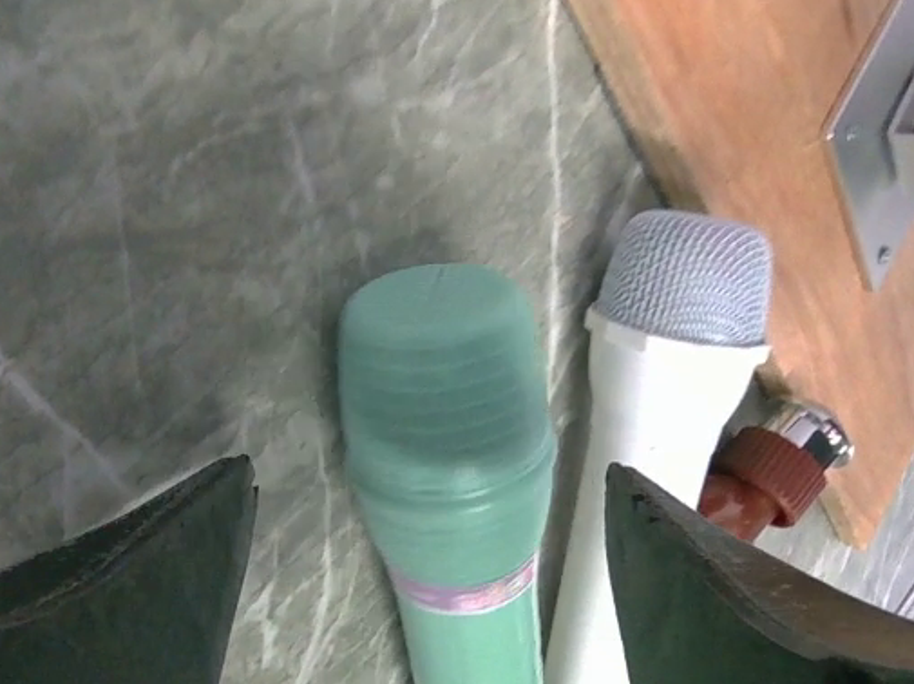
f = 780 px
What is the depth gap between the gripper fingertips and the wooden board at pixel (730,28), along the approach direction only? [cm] 13.3 centimeters.
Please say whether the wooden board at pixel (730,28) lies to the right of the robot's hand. Yes.
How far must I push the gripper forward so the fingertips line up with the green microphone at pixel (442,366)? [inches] 0.8 inches.
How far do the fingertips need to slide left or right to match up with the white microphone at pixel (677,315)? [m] Right 0.060 meters.
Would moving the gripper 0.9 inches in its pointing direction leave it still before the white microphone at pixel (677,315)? Yes.
